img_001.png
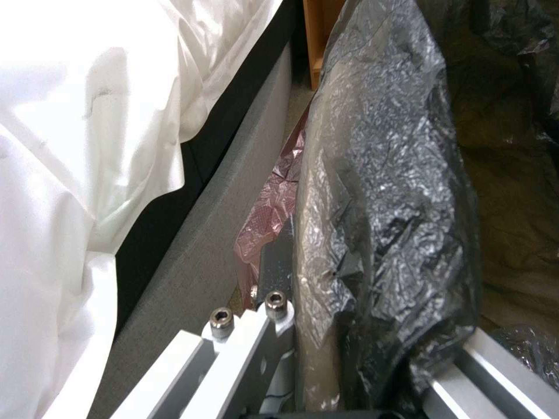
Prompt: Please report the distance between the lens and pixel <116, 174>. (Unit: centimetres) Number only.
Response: 29.4

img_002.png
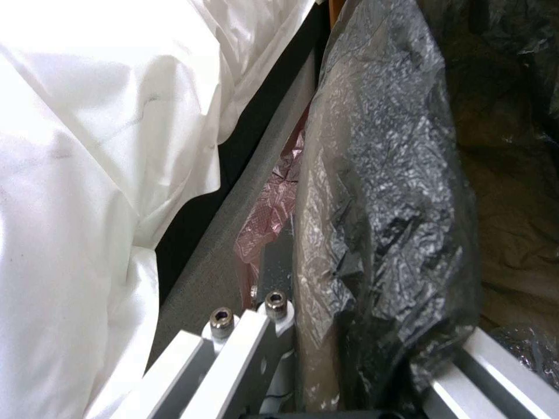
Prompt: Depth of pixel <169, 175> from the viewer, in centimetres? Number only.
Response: 31.9

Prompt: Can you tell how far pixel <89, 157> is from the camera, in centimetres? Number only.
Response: 24.9

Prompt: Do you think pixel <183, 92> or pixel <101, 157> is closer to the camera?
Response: pixel <101, 157>

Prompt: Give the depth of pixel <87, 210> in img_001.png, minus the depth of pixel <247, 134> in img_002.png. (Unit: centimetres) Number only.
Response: -31.9

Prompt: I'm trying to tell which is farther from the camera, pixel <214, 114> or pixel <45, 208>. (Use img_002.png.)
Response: pixel <214, 114>

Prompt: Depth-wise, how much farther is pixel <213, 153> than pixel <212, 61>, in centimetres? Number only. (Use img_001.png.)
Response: 8.9

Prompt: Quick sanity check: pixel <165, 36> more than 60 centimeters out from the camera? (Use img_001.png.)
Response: No

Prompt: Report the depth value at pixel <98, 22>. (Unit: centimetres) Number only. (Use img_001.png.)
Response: 27.6

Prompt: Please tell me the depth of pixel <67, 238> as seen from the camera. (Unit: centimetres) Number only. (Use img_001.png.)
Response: 24.9

